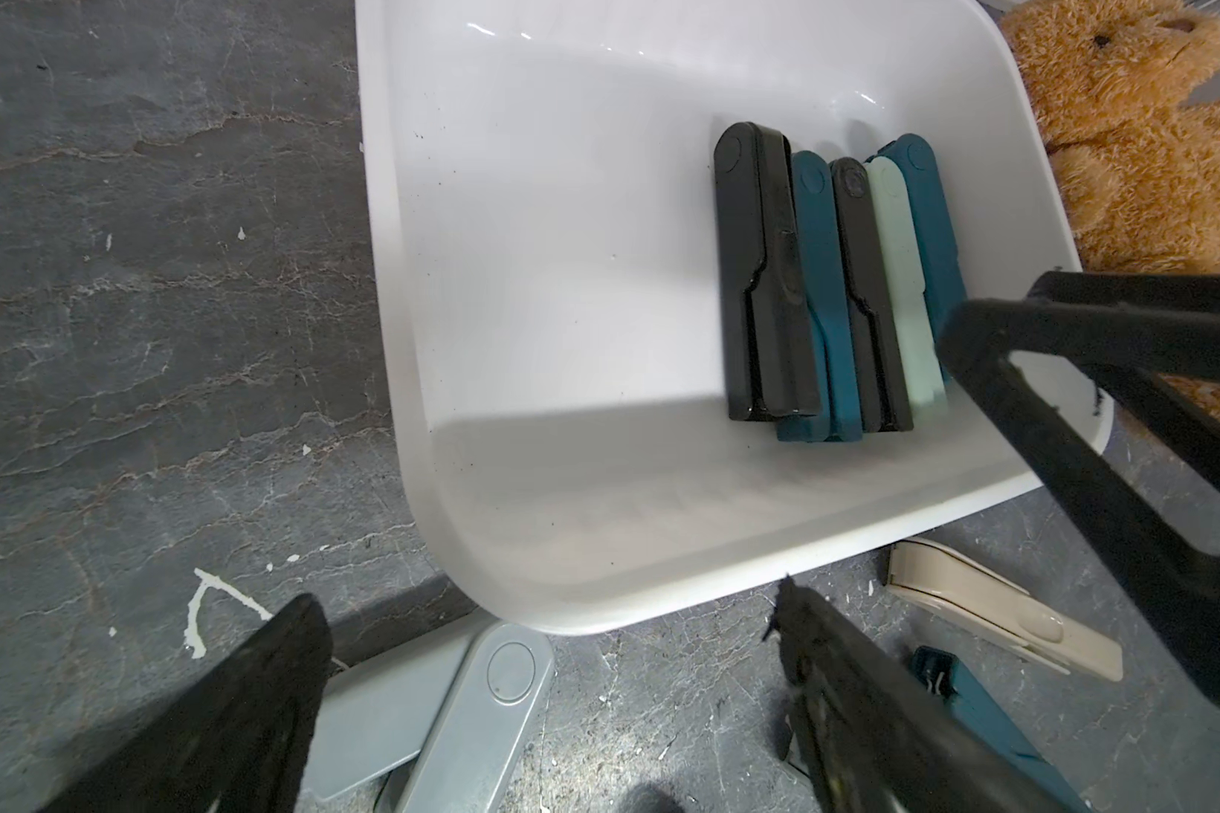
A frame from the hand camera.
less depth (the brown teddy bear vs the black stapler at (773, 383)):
the black stapler
